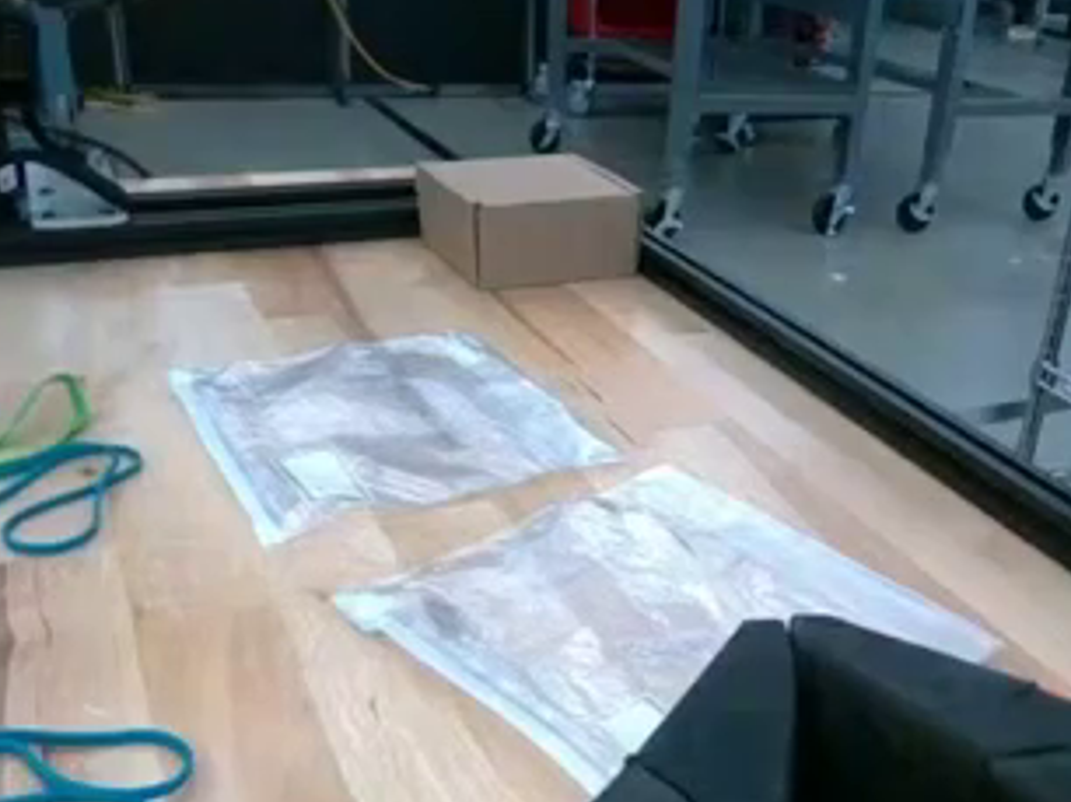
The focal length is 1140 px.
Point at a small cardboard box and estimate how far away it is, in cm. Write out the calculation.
Position in the image: (526, 215)
Endpoints: (423, 228), (640, 214)
Size in the image = √((640 − 423)² + (228 − 214)²) = 217 px
Actual size ≈ 13.5 cm
Depth = focal length × actual size ÷ size in the image = 1140 × 13.5 ÷ 217 = 70.9 cm
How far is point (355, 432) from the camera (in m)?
0.49
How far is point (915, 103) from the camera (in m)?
4.28
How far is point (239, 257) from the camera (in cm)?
67.7
